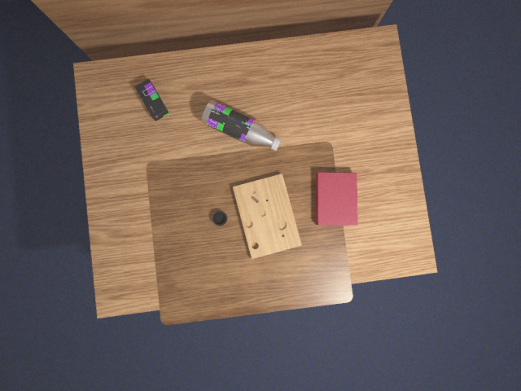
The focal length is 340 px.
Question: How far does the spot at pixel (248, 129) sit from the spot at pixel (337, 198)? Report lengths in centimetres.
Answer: 26 cm

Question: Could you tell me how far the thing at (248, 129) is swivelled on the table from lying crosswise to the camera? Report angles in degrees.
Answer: 25°

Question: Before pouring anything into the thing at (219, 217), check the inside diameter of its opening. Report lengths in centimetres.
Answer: 3 cm

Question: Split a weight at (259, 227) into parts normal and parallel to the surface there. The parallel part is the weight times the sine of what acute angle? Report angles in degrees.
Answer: 0°

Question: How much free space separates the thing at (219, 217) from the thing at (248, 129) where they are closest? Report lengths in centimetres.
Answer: 17 cm

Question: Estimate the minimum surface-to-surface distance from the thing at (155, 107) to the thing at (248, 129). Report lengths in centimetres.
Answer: 9 cm

